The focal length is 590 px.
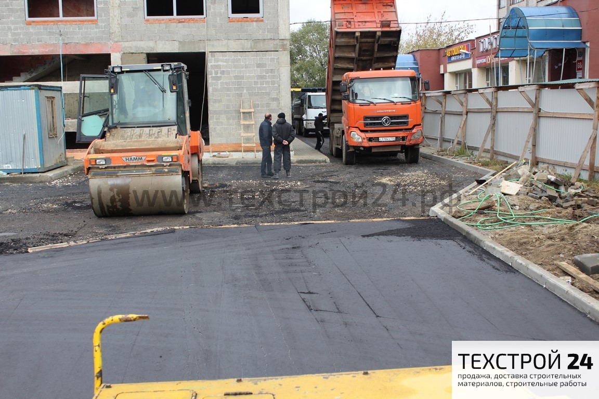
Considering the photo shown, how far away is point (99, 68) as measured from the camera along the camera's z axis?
85.1 feet

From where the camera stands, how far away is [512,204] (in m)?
10.1

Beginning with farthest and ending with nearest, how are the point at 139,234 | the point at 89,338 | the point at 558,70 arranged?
the point at 558,70, the point at 139,234, the point at 89,338

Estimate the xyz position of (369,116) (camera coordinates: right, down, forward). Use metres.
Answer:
(2.15, -2.57, 18.05)

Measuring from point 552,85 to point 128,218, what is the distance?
10.3 m

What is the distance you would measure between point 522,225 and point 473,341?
4465 millimetres

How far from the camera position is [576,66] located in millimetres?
24703

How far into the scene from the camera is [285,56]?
833 inches

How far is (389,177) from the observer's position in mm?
15938

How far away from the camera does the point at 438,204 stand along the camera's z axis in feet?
36.6

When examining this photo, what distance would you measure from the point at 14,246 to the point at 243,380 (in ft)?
22.7

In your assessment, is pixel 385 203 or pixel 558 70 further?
pixel 558 70

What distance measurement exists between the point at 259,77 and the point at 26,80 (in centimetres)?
1062

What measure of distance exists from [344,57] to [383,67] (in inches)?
63.7

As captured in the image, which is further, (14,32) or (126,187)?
(14,32)

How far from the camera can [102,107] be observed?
12.2m

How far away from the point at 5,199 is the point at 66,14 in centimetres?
1245

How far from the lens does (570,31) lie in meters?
23.2

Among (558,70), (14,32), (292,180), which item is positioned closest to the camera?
(292,180)

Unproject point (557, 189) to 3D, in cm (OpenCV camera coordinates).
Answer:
(492, -18, 1118)

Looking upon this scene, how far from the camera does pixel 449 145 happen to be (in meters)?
22.2

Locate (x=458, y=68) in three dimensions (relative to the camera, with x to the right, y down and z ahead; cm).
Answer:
(998, -822, 3688)

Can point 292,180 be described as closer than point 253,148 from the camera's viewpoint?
Yes
